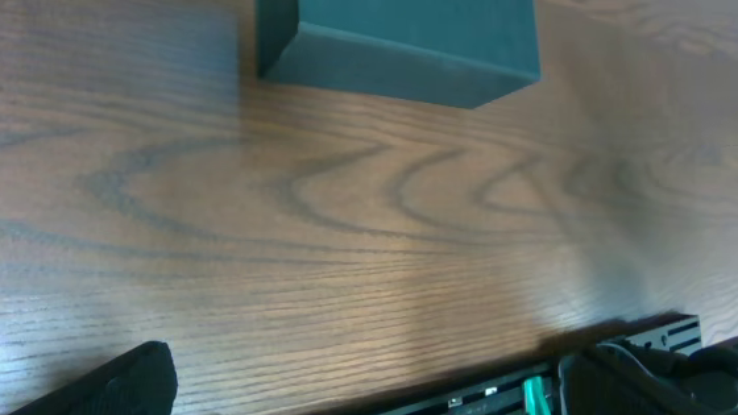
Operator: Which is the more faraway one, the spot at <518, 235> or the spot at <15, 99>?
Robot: the spot at <518, 235>
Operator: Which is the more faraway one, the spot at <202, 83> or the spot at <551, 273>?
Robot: the spot at <551, 273>
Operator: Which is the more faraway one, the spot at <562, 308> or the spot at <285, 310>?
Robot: the spot at <562, 308>
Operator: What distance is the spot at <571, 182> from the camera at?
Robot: around 47.4 centimetres
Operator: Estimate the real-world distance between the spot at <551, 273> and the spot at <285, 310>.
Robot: around 28.5 centimetres
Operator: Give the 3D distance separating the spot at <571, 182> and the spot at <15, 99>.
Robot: around 48.5 centimetres
